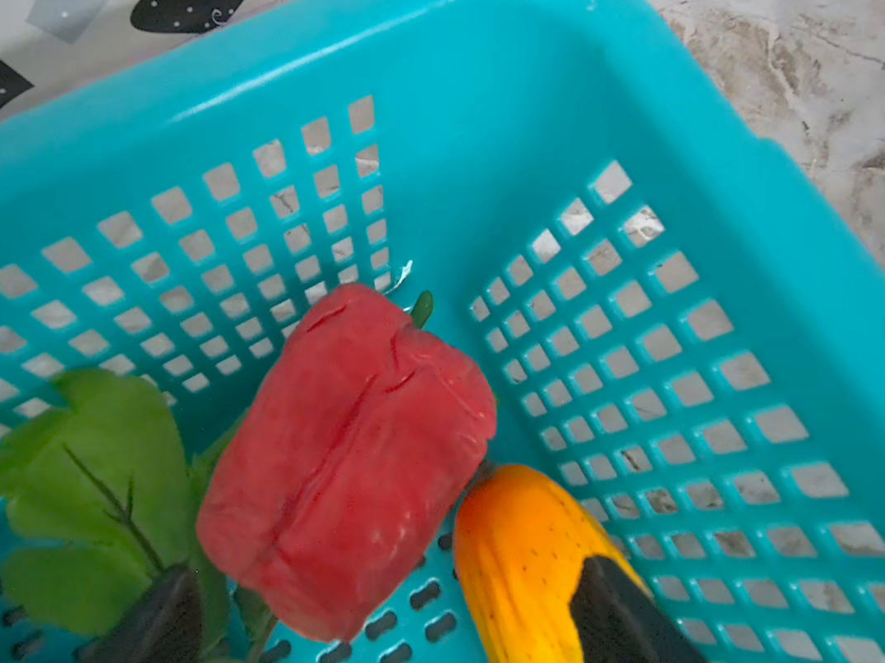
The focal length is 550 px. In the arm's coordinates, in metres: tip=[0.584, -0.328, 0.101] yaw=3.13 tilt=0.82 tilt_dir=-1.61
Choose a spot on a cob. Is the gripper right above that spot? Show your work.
Cob: pixel (520, 582)
Spot straight below the gripper: (376, 582)
Offset right in the image ≈ 0.034 m
Offset up in the image ≈ -0.002 m
Image right, in the arm's axes = (cos(yaw), sin(yaw)) = (cos(3.13), sin(3.13)) = (-1.000, 0.012)
Image up, in the arm's axes = (-sin(yaw), cos(yaw)) = (-0.012, -1.000)
Move = offset right · image right + offset up · image up = 0.034 · (-1.000, 0.012) + (-0.002) · (-0.012, -1.000) = (-0.034, 0.002) m
New position = tip + move = (0.584, -0.328) + (-0.034, 0.002) = (0.550, -0.326) m
Length of the move = √((-0.034)² + 0.002²) = 0.034 m
Lined up (within 0.02 m)? 0.034 ≥ 0.02, so no
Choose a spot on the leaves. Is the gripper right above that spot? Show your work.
Leaves: pixel (103, 471)
Spot straight below the gripper: (376, 582)
Offset right in the image ≈ -0.069 m
Offset up in the image ≈ 0.022 m
Image right, in the arm's axes = (cos(yaw), sin(yaw)) = (cos(3.13), sin(3.13)) = (-1.000, 0.012)
Image up, in the arm's axes = (-sin(yaw), cos(yaw)) = (-0.012, -1.000)
Move = offset right · image right + offset up · image up = -0.069 · (-1.000, 0.012) + 0.022 · (-0.012, -1.000) = (0.069, -0.023) m
New position = tip + move = (0.584, -0.328) + (0.069, -0.023) = (0.653, -0.351) m
Length of the move = √(0.069² + (-0.023)²) = 0.073 m
Lined up (within 0.02 m)? 0.073 ≥ 0.02, so no
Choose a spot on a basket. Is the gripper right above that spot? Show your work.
Basket: pixel (460, 44)
Spot straight below the gripper: (376, 582)
Offset right in the image ≈ 0.016 m
Offset up in the image ≈ 0.096 m
Image right, in the arm's axes = (cos(yaw), sin(yaw)) = (cos(3.13), sin(3.13)) = (-1.000, 0.012)
Image up, in the arm's axes = (-sin(yaw), cos(yaw)) = (-0.012, -1.000)
Move = offset right · image right + offset up · image up = 0.016 · (-1.000, 0.012) + 0.096 · (-0.012, -1.000) = (-0.017, -0.096) m
New position = tip + move = (0.584, -0.328) + (-0.017, -0.096) = (0.567, -0.424) m
Length of the move = √((-0.017)² + (-0.096)²) = 0.097 m
Lined up (within 0.02 m)? 0.097 ≥ 0.02, so no
